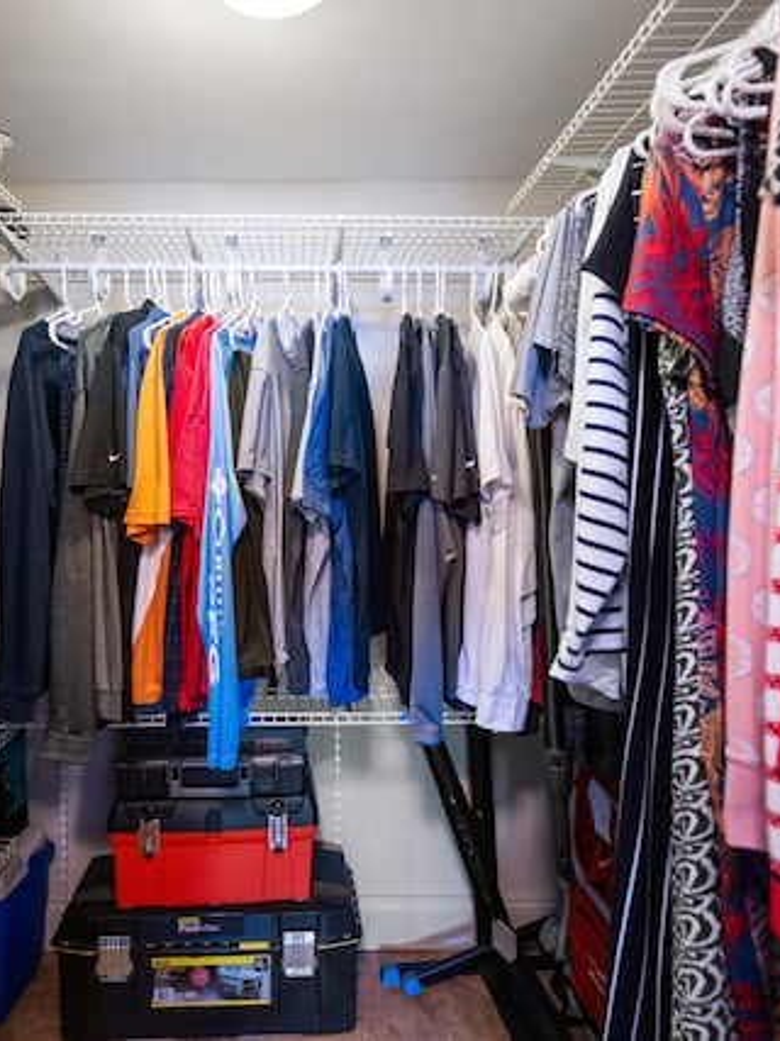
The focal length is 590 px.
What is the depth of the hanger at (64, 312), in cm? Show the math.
Edge pixels: (62, 263), (63, 348)
True span ~ 20.6 cm
Span in pixels = sqrt((63 - 62)**2 + (348 - 263)**2) = 85 px
Distance = focal length * true span / span in pixels = 590 * 20.6 / 85 = 143.0 cm
